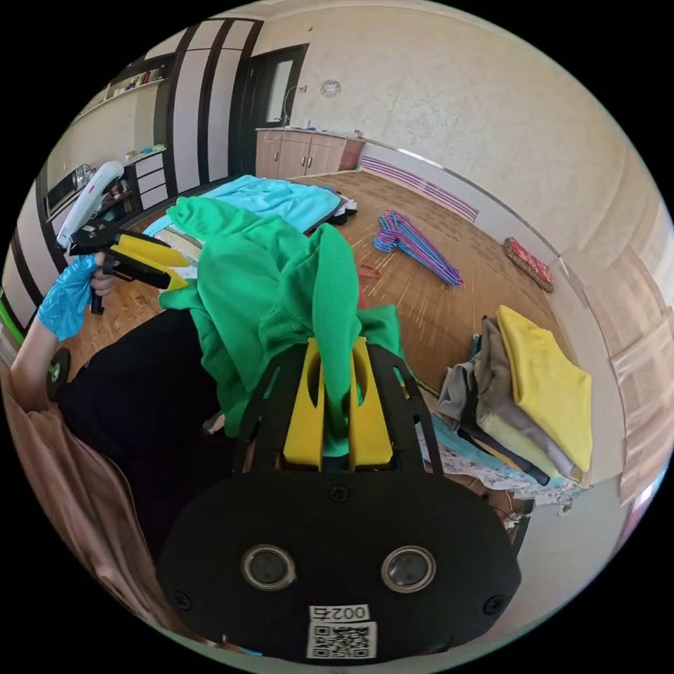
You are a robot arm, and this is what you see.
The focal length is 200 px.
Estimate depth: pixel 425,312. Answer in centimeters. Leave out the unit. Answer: 60.0
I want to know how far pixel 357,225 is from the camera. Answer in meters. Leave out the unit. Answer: 0.846
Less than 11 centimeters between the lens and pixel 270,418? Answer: Yes.
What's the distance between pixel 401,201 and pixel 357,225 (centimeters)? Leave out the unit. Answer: 97.1
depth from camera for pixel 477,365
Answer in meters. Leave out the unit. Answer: 0.400
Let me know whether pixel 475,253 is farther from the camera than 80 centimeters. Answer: Yes.
